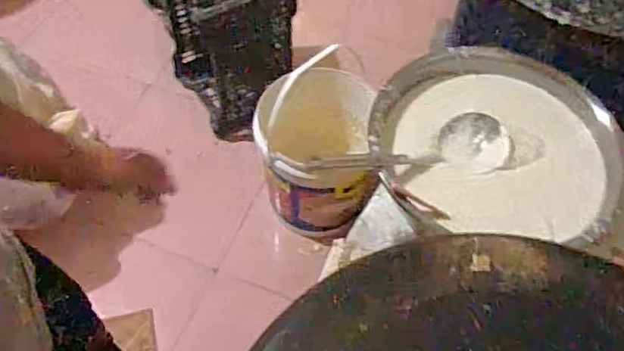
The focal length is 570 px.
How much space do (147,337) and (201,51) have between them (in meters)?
0.905

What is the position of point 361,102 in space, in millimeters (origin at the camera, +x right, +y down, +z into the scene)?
(122, -180, 1401)

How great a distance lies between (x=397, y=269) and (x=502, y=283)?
10.0cm

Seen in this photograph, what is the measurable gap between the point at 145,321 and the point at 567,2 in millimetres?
1143

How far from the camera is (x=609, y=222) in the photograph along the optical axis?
0.802m

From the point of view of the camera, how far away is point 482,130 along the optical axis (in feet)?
3.014

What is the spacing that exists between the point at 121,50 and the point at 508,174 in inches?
57.84

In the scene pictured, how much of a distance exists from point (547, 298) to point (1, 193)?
4.123 ft

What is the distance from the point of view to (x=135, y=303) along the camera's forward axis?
1.426 m

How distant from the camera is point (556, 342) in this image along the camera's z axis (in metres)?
0.507

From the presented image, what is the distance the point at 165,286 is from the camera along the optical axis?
1.457m

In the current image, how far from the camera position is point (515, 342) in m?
0.516

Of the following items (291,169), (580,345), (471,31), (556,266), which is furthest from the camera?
(291,169)

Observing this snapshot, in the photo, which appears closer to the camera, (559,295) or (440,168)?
(559,295)

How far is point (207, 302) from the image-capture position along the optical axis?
1411 millimetres

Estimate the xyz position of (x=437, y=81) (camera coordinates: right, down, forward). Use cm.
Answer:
(21.9, -16.5, 99.6)

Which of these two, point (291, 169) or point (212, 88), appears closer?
point (291, 169)

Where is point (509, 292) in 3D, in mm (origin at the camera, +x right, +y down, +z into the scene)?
(187, 111, 541)

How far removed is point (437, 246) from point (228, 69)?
1.326 metres

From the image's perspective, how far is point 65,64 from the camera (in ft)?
6.306

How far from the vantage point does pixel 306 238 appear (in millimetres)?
1518

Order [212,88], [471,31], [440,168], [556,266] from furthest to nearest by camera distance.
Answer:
[212,88]
[471,31]
[440,168]
[556,266]
